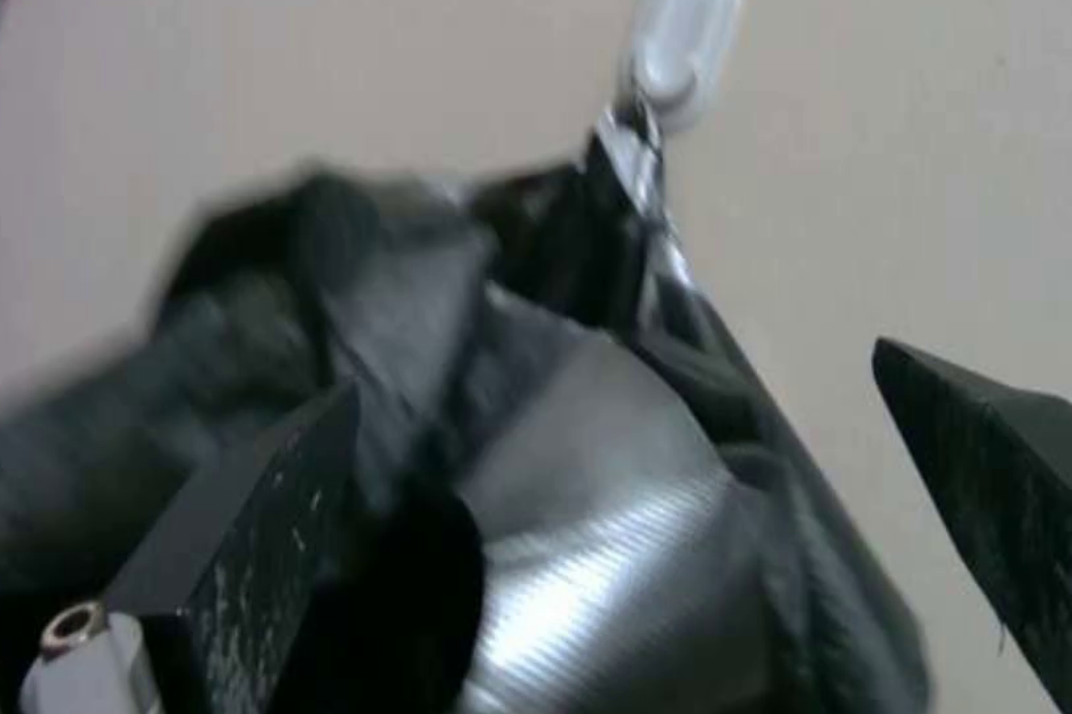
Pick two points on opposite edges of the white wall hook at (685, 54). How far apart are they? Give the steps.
Physical span ≈ 4.0 cm
Edges: (632, 36), (721, 66)
Apparent span = √((721 - 632)² + (66 - 36)²) = 94 px
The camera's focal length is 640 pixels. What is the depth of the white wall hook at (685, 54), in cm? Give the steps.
Distance = focal length · physical span / apparent span = 640 · 4.0 / 94 = 27.2 cm
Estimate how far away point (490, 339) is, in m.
0.175
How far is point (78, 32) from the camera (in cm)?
44.9
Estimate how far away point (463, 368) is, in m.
0.169
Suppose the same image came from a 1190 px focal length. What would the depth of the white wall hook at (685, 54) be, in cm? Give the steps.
Distance = focal length · physical span / apparent span = 1190 · 4.0 / 94 = 50.6 cm
